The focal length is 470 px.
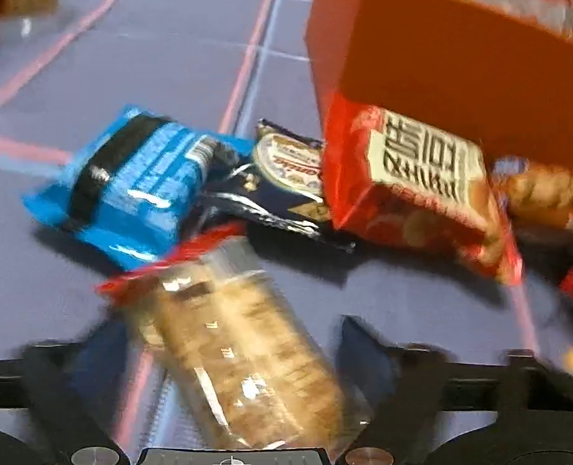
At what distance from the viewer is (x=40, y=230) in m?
0.19

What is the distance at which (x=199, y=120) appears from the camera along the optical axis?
0.873ft

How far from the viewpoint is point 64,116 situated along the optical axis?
0.816ft

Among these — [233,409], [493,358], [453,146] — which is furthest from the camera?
[453,146]

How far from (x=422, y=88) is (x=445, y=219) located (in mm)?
81

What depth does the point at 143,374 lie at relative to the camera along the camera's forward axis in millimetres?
153

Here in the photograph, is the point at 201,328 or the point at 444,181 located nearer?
the point at 201,328

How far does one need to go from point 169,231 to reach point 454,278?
13.3 cm

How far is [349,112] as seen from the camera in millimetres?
215

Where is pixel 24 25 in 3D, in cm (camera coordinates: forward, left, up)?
(31.2, 21.2, 17.1)

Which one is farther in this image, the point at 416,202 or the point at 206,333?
the point at 416,202

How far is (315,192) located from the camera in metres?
0.20

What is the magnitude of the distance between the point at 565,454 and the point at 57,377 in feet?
0.30

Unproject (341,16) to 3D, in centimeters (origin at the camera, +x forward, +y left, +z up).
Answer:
(23.8, -3.3, 11.9)

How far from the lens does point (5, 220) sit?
18.8 cm

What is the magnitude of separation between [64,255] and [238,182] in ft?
0.27

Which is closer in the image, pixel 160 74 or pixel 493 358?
pixel 493 358

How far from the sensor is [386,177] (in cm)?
18.7

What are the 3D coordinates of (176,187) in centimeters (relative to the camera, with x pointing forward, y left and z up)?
(18.1, 4.4, 1.8)

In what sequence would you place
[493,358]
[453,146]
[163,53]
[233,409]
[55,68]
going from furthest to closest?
1. [163,53]
2. [55,68]
3. [453,146]
4. [493,358]
5. [233,409]

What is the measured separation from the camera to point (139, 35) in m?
0.34

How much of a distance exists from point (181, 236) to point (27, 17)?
0.28 metres

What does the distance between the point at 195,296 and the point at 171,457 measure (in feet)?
0.28
